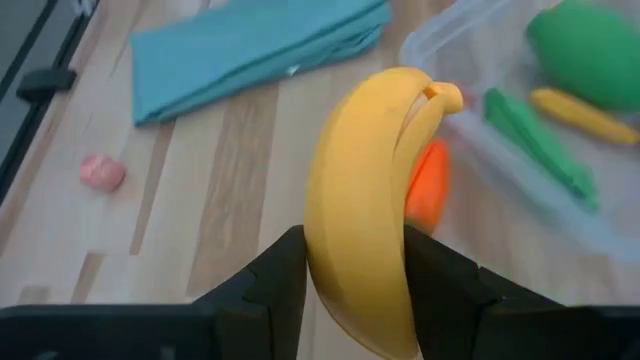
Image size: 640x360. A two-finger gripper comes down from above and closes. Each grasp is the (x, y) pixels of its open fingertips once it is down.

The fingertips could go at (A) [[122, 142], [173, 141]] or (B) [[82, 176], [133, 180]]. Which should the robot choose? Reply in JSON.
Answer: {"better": "B", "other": "misses"}

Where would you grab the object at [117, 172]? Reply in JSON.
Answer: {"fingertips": [[100, 217], [116, 140]]}

